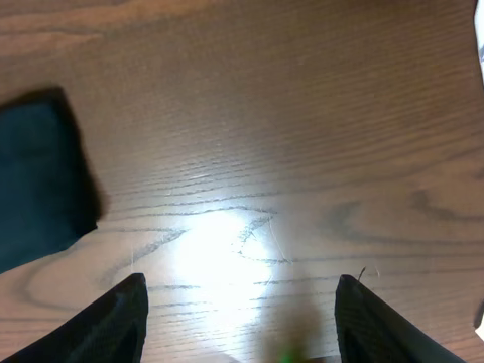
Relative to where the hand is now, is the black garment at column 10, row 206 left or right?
left
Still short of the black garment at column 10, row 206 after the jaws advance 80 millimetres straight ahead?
yes
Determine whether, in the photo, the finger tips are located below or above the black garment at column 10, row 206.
below
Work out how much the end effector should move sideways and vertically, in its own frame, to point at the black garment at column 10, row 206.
left 196 millimetres, down 63 millimetres
